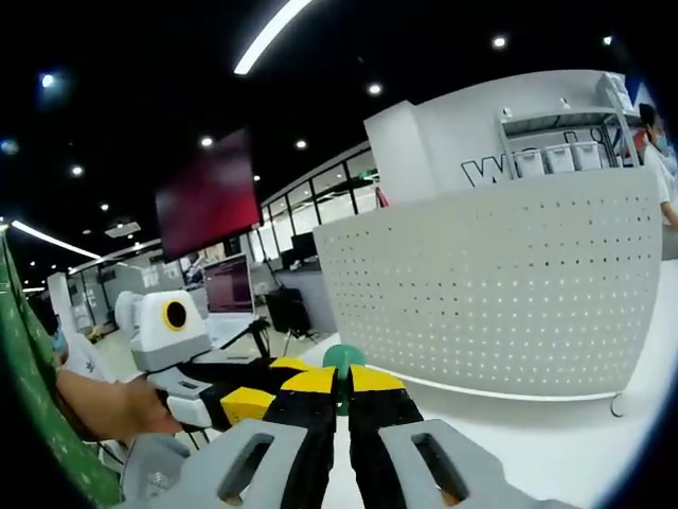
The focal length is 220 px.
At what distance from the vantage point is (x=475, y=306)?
0.995 feet

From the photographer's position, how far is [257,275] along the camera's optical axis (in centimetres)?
507.3

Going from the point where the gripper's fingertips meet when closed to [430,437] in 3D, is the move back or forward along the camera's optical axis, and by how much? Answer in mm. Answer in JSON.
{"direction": "back", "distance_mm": 80}

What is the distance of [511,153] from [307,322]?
280.9 cm

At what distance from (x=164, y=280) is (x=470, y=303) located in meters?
6.027

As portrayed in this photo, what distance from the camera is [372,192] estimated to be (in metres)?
3.722

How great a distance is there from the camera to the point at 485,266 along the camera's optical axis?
279 mm

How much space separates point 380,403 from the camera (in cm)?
6.9

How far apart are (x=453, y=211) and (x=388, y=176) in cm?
260.6

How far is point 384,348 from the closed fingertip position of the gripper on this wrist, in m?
0.376

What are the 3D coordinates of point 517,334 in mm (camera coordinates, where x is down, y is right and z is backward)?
(111, 271, -255)

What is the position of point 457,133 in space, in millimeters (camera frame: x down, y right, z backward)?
(-1544, 1365, -2091)

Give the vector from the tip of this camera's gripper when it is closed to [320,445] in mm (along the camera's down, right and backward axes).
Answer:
(-3, -18, 80)

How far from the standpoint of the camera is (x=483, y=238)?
27.1 cm

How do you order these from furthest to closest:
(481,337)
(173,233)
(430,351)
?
(173,233) → (430,351) → (481,337)

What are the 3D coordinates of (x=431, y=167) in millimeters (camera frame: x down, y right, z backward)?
(-1132, 1055, -2337)

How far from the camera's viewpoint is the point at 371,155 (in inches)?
138.80

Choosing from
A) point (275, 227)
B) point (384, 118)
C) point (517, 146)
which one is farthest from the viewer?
point (275, 227)

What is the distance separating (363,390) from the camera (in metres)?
0.079

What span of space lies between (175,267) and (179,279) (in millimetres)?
323

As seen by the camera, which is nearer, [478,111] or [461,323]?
[461,323]

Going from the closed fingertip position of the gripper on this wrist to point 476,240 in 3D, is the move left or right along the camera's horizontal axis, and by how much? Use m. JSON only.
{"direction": "right", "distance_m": 0.181}

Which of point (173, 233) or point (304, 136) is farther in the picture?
point (304, 136)

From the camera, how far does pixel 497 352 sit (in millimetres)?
285

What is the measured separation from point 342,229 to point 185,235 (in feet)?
2.188

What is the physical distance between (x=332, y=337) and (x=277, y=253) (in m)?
5.410

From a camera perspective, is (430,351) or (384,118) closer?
(430,351)
